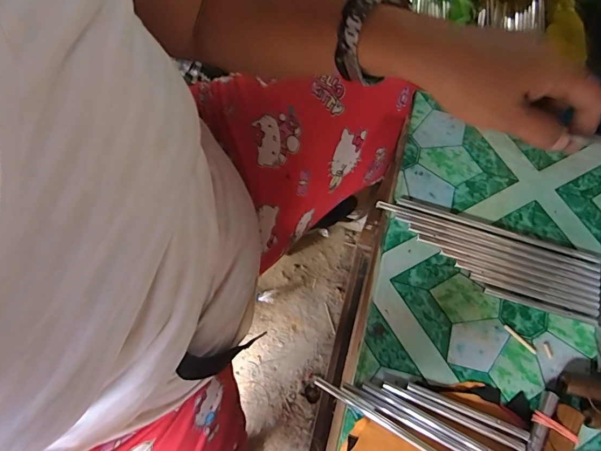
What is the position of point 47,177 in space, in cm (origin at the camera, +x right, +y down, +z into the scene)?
(-11.2, -2.1, 18.7)

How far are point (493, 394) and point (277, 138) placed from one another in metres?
0.315

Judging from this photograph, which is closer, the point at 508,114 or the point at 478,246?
the point at 508,114

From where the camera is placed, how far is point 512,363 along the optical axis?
312 mm

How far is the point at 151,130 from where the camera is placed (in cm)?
22.6

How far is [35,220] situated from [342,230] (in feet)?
2.622

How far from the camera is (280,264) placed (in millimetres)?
956

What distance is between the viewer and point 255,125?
429 mm

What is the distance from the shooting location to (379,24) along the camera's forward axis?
0.254m

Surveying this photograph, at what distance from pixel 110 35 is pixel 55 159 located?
73 millimetres

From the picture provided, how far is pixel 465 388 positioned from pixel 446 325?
0.051 metres

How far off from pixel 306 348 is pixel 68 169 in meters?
0.779

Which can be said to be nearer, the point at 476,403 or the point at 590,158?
the point at 476,403

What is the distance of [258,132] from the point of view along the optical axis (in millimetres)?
428

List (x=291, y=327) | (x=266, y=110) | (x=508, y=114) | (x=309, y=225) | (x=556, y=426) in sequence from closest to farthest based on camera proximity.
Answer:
(x=508, y=114), (x=556, y=426), (x=266, y=110), (x=309, y=225), (x=291, y=327)

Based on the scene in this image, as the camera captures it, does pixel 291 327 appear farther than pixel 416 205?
Yes

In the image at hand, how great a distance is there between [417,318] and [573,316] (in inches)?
5.29

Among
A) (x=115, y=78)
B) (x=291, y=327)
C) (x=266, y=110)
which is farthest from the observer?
(x=291, y=327)

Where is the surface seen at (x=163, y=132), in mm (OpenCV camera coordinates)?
(-78, -53, 234)

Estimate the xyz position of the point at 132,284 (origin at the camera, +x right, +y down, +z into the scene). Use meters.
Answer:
(-0.096, 0.034, 0.238)

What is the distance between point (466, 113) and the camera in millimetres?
246

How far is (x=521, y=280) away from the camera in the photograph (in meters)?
0.328

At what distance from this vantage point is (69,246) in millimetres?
197
